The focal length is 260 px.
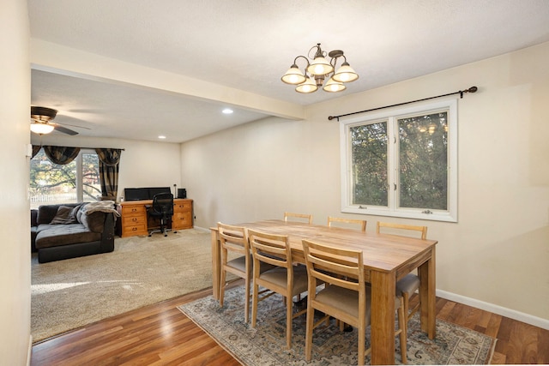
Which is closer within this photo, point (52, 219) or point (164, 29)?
point (164, 29)

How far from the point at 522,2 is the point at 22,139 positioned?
3.24 m

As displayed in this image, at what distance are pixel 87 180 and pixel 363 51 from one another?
659cm

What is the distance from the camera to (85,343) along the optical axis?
2.10 meters

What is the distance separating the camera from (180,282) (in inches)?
130

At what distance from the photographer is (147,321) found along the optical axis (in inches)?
94.6

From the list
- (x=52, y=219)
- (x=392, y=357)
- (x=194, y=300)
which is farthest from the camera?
(x=52, y=219)

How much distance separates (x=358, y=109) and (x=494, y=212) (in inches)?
73.3

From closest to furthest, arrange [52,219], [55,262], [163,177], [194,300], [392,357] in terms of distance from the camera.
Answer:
1. [392,357]
2. [194,300]
3. [55,262]
4. [52,219]
5. [163,177]

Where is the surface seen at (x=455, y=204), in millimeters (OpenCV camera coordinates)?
(1875, 222, 2711)

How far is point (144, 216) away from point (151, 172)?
4.51 ft

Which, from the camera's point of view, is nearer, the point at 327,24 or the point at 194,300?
the point at 327,24

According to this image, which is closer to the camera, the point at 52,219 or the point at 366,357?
the point at 366,357

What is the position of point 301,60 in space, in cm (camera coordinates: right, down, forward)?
(25, -114, 244)

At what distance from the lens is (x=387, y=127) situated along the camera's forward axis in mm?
3229

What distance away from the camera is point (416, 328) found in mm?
2242

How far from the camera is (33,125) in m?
3.76

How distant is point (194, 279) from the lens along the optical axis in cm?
341

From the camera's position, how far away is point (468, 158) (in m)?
2.63

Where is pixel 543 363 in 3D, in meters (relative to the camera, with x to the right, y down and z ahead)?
(1.86, 1.25, 1.82)

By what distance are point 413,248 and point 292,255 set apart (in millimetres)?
899

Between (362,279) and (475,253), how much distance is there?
181 cm

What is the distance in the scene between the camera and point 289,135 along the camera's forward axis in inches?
170
